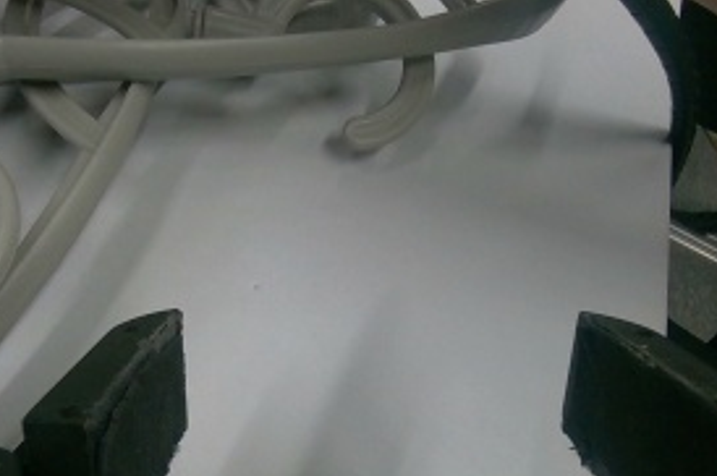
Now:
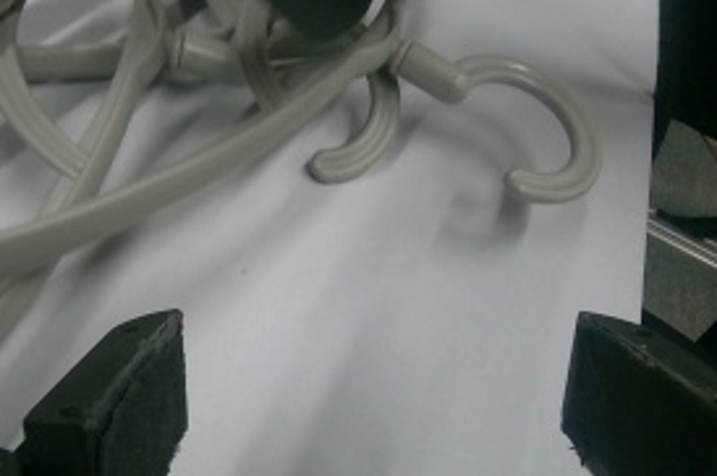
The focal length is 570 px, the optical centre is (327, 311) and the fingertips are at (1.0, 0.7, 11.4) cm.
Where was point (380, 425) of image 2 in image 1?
[392, 425]
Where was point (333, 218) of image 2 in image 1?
[355, 199]
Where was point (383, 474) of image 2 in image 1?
out of view
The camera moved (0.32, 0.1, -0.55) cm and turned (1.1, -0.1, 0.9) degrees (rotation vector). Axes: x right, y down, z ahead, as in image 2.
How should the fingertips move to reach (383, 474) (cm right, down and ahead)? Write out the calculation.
Match in image 1: out of view, so can't triangulate
Depth ≈ 15.1 cm
Right of the camera = (x - centre x) · depth / focal length = (383 - 327) · 15.1 / 570 = 1.5 cm
Down from the camera = (y - centre y) · depth / focal length = (474 - 311) · 15.1 / 570 = 4.3 cm
Offset = (right, down, depth) - fingertips = (1.5, 4.3, 15.1) - (1.0, 0.7, 11.4) = (0.5, 3.6, 3.7) cm
Between the fingers? no
